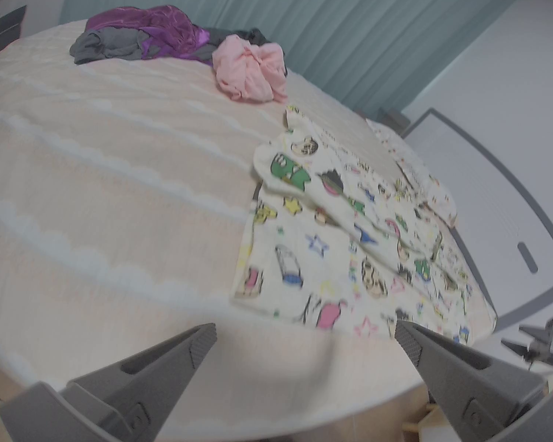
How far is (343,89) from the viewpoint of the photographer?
132.6 centimetres

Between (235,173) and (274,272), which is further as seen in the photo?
(235,173)

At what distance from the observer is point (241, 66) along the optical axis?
0.912 ft

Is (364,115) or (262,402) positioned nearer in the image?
(262,402)

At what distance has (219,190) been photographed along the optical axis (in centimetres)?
16.9

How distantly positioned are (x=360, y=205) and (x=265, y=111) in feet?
0.79

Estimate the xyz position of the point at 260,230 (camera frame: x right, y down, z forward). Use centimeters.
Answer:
(-1.3, 0.8, 16.0)

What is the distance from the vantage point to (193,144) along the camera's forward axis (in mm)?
189

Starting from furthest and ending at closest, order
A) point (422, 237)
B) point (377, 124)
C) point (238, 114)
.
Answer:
point (377, 124) → point (422, 237) → point (238, 114)

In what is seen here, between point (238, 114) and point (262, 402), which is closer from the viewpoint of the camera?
point (262, 402)

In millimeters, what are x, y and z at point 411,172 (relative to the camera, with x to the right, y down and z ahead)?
(578, -220, 689)

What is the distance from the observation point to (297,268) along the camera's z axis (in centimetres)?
15.2

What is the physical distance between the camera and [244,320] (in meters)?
0.11

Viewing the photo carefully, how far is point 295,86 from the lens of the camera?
0.66 metres

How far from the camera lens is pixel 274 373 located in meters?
0.10

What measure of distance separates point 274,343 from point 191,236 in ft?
0.30

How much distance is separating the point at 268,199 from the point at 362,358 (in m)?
0.17

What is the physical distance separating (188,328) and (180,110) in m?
0.24

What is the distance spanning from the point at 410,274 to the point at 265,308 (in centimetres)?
20.6

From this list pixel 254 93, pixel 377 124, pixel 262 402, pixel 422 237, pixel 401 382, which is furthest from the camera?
pixel 377 124

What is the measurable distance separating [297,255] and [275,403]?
0.11 meters

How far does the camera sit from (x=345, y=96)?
1365mm

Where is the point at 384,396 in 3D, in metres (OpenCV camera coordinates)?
(0.094, 0.161, 0.114)
